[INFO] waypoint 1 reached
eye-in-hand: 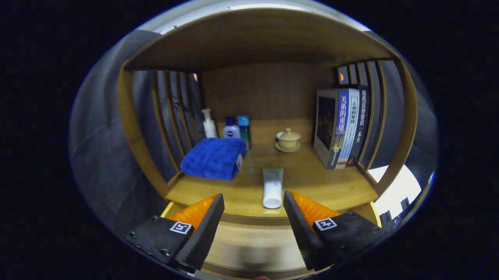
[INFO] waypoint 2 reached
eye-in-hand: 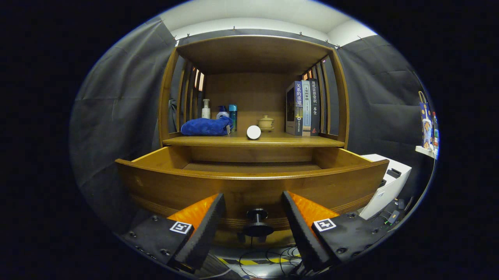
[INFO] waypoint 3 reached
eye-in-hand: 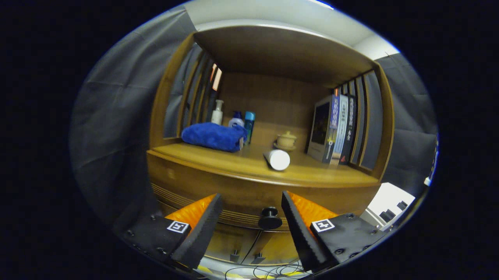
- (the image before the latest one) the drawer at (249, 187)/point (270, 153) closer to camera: the drawer at (249, 187)
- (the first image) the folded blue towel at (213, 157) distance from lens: 33.1 centimeters
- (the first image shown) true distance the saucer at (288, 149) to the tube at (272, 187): 22.2 centimeters
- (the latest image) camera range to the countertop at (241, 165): 23.3 centimeters
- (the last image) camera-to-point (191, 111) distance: 35.7 centimeters
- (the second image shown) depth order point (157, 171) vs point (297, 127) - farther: point (297, 127)
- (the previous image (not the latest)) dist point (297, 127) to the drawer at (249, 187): 38.7 centimeters
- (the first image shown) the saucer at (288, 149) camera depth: 43.4 centimeters
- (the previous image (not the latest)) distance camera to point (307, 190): 14.8 centimeters
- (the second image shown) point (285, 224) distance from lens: 15.8 centimeters
